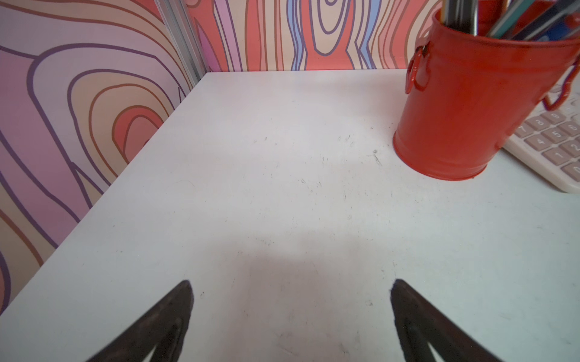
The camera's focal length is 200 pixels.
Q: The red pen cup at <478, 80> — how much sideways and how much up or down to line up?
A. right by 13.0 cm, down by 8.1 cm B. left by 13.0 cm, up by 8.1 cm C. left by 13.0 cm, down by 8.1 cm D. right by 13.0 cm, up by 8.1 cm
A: D. right by 13.0 cm, up by 8.1 cm
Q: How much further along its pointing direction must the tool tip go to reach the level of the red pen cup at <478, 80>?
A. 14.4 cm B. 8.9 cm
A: B. 8.9 cm
